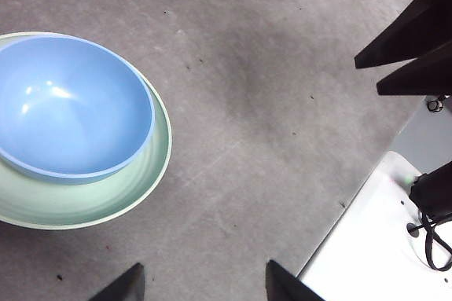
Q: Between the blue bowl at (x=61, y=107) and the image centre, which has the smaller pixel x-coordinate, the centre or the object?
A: The object
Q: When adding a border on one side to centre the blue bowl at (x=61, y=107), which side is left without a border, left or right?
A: Right
